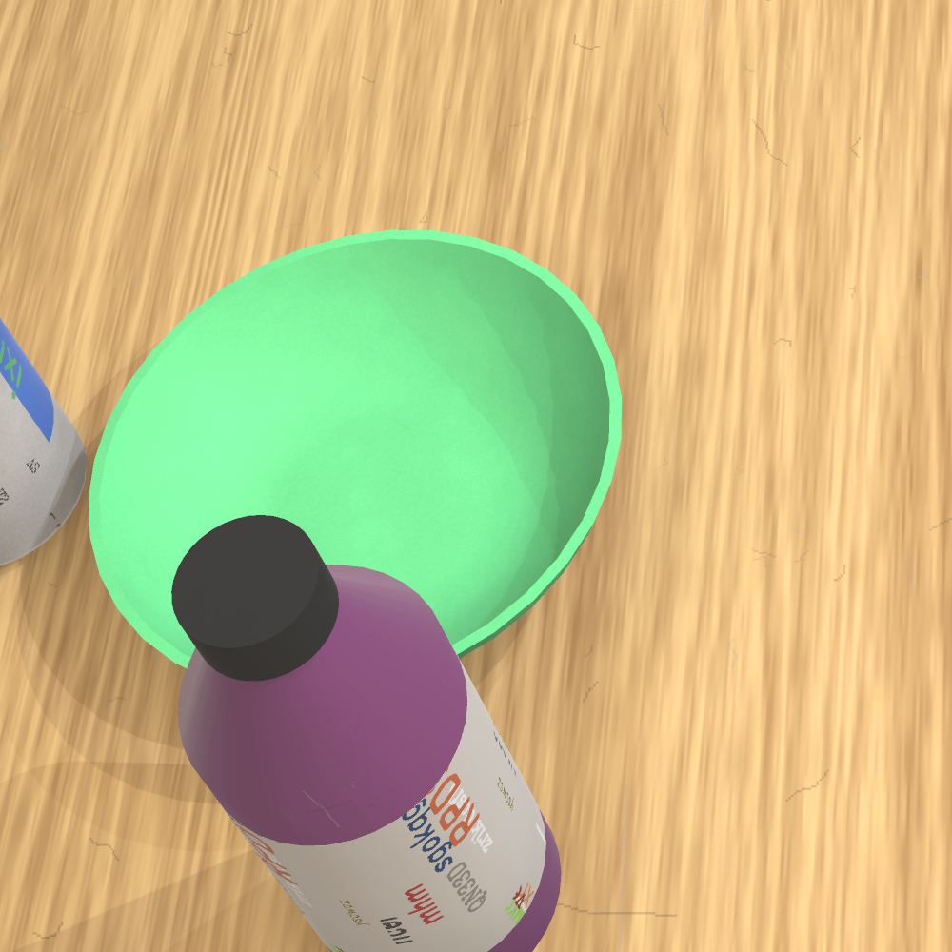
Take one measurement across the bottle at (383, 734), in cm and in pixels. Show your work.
Physical span ≈ 5.7 cm
Edge pixels: (229, 817), (473, 686)
Span in the image = √((473 - 229)² + (817 - 686)²) = 277 px
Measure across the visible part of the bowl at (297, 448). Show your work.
Physical span ≈ 13.8 cm
Edge pixels: (96, 455), (619, 437)
Span in the image = √((619 - 96)² + (455 - 437)²) = 523 px
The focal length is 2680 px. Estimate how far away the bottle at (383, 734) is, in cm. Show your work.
Depth = focal length × physical span / span in the image = 2680 × 5.7 / 277 = 55.1 cm
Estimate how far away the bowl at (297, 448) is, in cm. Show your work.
Depth = focal length × physical span / span in the image = 2680 × 13.8 / 523 = 70.7 cm
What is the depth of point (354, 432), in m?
0.70
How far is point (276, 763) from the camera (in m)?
0.53
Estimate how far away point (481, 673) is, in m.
0.66
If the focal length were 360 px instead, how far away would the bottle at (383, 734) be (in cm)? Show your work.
Depth = focal length × physical span / span in the image = 360 × 5.7 / 277 = 7.4 cm
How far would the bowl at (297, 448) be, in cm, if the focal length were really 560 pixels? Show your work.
Depth = focal length × physical span / span in the image = 560 × 13.8 / 523 = 14.8 cm
